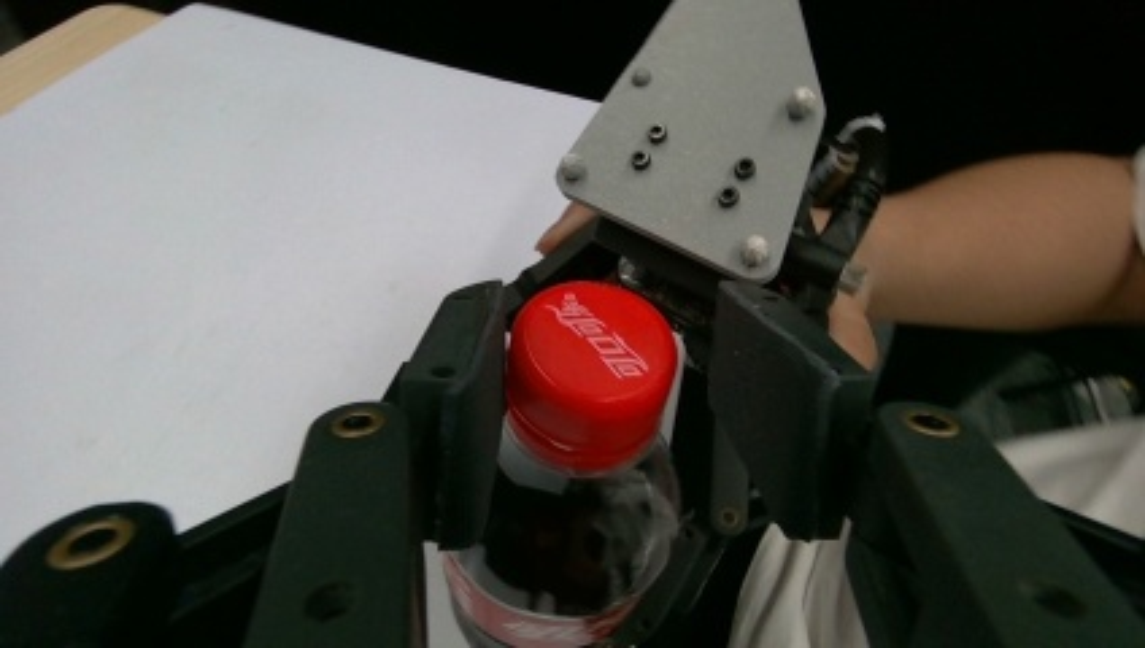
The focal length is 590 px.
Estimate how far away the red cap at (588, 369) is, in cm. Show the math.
Actual size ≈ 3.3 cm
Opposite edges: (565, 464), (610, 286)
Size in the image = sqrt((610 - 565)^2 + (464 - 286)^2) = 184 px
Depth = focal length * actual size / size in the image = 590 * 3.3 / 184 = 10.6 cm
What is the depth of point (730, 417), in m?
0.10
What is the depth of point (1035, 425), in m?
1.12
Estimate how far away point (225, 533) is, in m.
0.07
